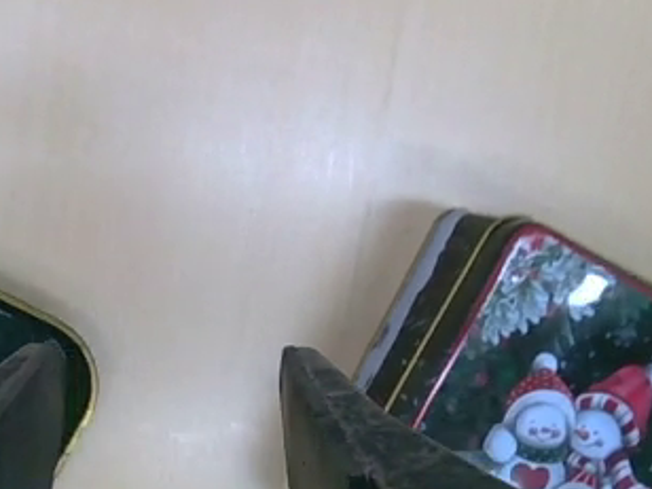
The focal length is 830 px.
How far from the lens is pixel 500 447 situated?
35.8 cm

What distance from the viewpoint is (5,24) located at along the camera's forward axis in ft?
1.041

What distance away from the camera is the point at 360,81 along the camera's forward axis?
1.251 feet

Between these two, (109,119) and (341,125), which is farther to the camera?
(341,125)

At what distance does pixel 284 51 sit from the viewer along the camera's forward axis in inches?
14.38

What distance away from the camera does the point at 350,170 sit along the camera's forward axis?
385 mm

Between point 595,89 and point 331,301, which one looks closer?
point 331,301

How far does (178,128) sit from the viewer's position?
35.1 centimetres

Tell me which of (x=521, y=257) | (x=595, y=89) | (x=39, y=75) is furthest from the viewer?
(x=595, y=89)

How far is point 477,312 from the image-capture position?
0.347 m

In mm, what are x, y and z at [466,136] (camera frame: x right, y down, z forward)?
(65, -51, 407)

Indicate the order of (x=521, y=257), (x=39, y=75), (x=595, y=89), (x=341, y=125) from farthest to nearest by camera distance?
(x=595, y=89) > (x=341, y=125) > (x=521, y=257) > (x=39, y=75)

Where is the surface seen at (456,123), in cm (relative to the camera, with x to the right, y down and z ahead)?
(5.9, -5.6, 40.3)

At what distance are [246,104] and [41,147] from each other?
0.296 feet

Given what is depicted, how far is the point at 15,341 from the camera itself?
33.1 cm

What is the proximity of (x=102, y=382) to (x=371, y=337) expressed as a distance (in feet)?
0.422

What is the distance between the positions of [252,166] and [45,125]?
3.60 inches

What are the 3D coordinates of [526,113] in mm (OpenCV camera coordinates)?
(94, -63, 418)

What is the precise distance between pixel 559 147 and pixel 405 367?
14.5 cm

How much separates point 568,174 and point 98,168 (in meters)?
0.233

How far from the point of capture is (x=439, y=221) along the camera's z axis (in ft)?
1.315

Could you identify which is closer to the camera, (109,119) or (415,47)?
(109,119)

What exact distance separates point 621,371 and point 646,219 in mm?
110
